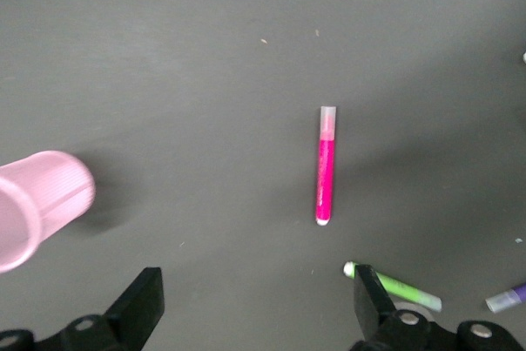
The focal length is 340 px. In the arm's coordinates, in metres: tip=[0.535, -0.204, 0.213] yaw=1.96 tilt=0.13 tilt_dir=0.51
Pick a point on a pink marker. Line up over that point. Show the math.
Pink marker: pixel (326, 161)
Where the gripper would land: (268, 174)
Error right in the picture ≈ 0.063 m
Error up in the picture ≈ 0.015 m
Picture right, in the arm's axes = (cos(yaw), sin(yaw)) = (cos(1.96), sin(1.96)) = (-0.379, 0.925)
Picture up, in the arm's axes = (-sin(yaw), cos(yaw)) = (-0.925, -0.379)
Move = error right × picture right + error up × picture up = 0.063 × (-0.379, 0.925) + 0.015 × (-0.925, -0.379) = (-0.038, 0.053) m
Target = tip + move = (0.535, -0.204) + (-0.038, 0.053) = (0.497, -0.151) m
Distance to move = √((-0.038)² + 0.053²) = 0.065 m
Already lined up (within 0.02 m)? 0.065 ≥ 0.02, so no
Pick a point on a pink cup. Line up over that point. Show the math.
Pink cup: pixel (47, 188)
Where the gripper would land: (268, 174)
Error right in the picture ≈ -0.202 m
Error up in the picture ≈ 0.010 m (as if seen from straight overhead; perspective puts the point's pixel below the landing spot)
Picture right, in the arm's axes = (cos(yaw), sin(yaw)) = (cos(1.96), sin(1.96)) = (-0.379, 0.925)
Picture up, in the arm's axes = (-sin(yaw), cos(yaw)) = (-0.925, -0.379)
Move = error right × picture right + error up × picture up = -0.202 × (-0.379, 0.925) + 0.010 × (-0.925, -0.379) = (0.067, -0.191) m
Target = tip + move = (0.535, -0.204) + (0.067, -0.191) = (0.602, -0.395) m
Distance to move = √(0.067² + (-0.191)²) = 0.202 m
Already lined up (within 0.02 m)? 0.202 ≥ 0.02, so no
